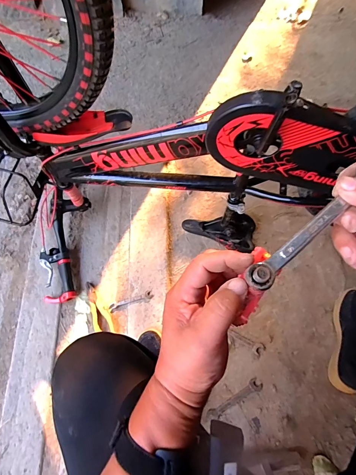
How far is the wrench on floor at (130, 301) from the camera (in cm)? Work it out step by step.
Edges: (108, 309), (153, 294)
True size ≈ 13.5 cm
Size in pixels = √((153 - 108)² + (309 - 294)²) = 47 px
Focal length ≈ 290 px
Distance = focal length × true size / size in pixels = 290 × 13.5 / 47 = 83.3 cm
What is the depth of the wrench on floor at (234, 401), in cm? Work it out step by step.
Edges: (206, 419), (261, 382)
True size ≈ 16.8 cm
Size in pixels = √((261 - 206)² + (419 - 382)²) = 66 px
Distance = focal length × true size / size in pixels = 290 × 16.8 / 66 = 73.8 cm
